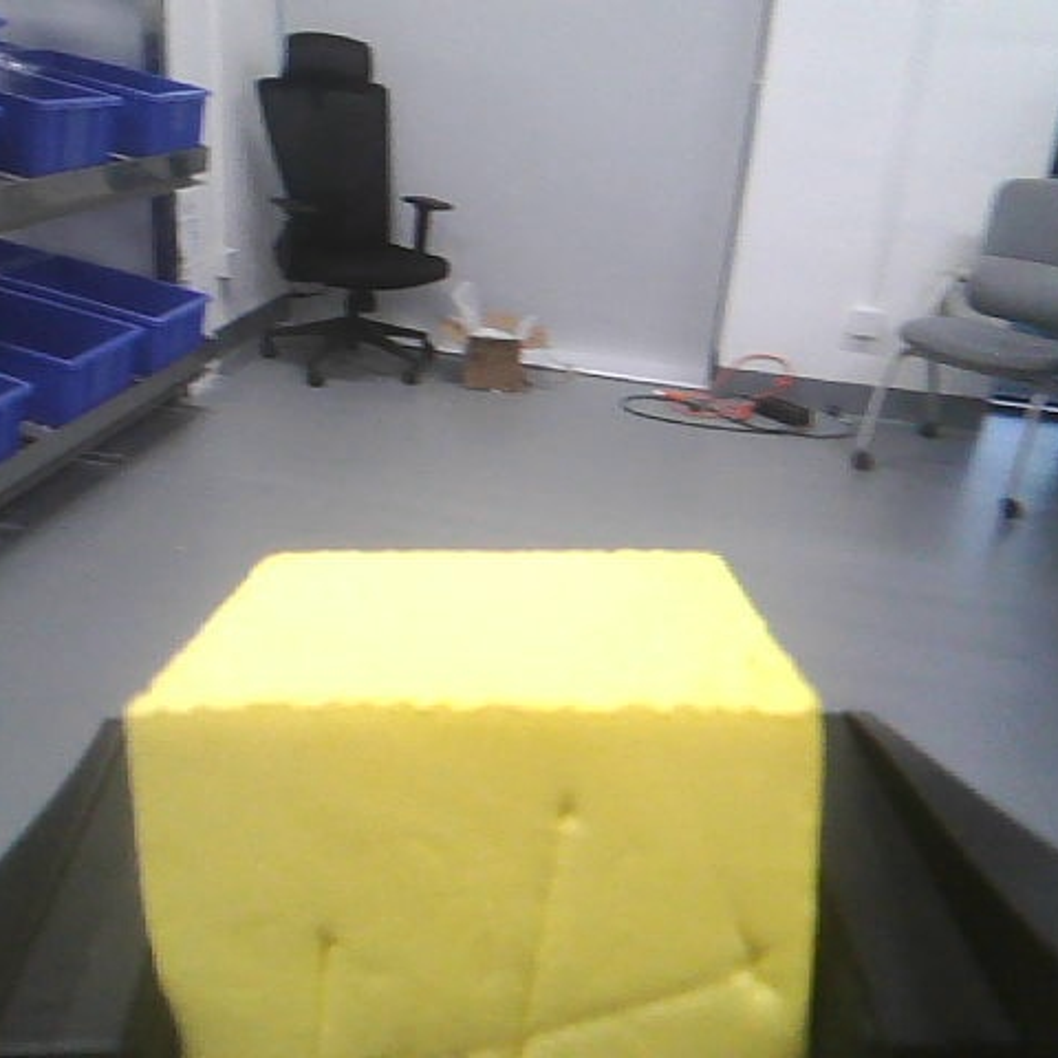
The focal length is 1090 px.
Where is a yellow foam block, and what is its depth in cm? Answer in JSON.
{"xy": [474, 803], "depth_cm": 7.8}
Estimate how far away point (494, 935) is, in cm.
8.1
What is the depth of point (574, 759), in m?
0.077
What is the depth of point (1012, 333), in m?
3.165
